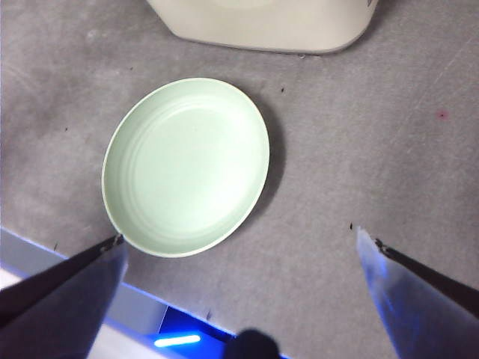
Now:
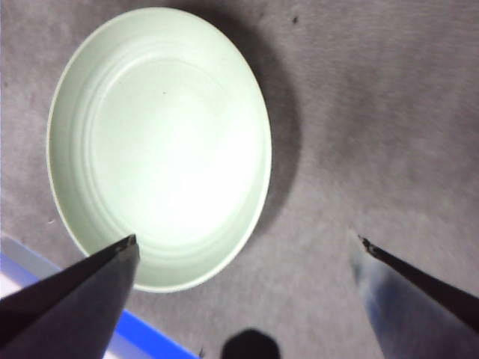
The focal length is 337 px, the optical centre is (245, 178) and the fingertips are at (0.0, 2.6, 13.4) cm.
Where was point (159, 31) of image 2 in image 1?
[198, 92]
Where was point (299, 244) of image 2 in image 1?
[285, 219]
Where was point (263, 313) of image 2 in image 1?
[259, 272]
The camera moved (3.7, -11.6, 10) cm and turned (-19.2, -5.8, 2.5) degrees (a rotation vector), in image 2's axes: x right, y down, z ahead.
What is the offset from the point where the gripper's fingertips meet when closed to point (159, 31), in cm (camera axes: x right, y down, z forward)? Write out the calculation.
In image 1: (198, 92)
Lens distortion: small
Corrected for the turn = (198, 92) rotated by (19.2, 5.8, -2.5) degrees = (221, -42)
Parallax in y = -42 - 31 = -73 px
Pixels from centre = -42 - 178 = -220 px
Depth = (focal length * move down - pixels from centre * move ahead) / parallax = (337 * (-11.6) - (-220) * 10) / (-73) = (-3909.2 - (-2200)) / (-73) = -1709.2 / (-73) = 23.4 cm
Right of the camera = (x - centre x) * depth / focal length = (159 - 245) * 23.4 / 337 = -6.0 cm
Down from the camera = (y - centre y) * depth / focal length = (31 - 178) * 23.4 / 337 = -10.2 cm
Offset = (right, down, depth) - fingertips = (-6.0, -10.2, 23.4) - (0.0, 2.6, 13.4) = (-6.0, -12.8, 10.0) cm
Between the fingers? no
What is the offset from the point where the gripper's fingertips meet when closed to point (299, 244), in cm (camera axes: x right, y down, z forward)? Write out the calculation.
In image 1: (285, 219)
Lens distortion: small
Corrected for the turn = (285, 219) rotated by (19.2, 5.8, -2.5) degrees = (321, 102)
Parallax in y = 102 - 244 = -142 px
Pixels from centre = 102 - 178 = -76 px
Depth = (focal length * move down - pixels from centre * move ahead) / parallax = (337 * (-11.6) - (-76) * 10) / (-142) = (-3909.2 - (-760)) / (-142) = -3149.2 / (-142) = 22.2 cm
Right of the camera = (x - centre x) * depth / focal length = (299 - 245) * 22.2 / 337 = 3.6 cm
Down from the camera = (y - centre y) * depth / focal length = (244 - 178) * 22.2 / 337 = 4.3 cm
Offset = (right, down, depth) - fingertips = (3.6, 4.3, 22.2) - (0.0, 2.6, 13.4) = (3.6, 1.7, 8.8) cm
Between the fingers? no
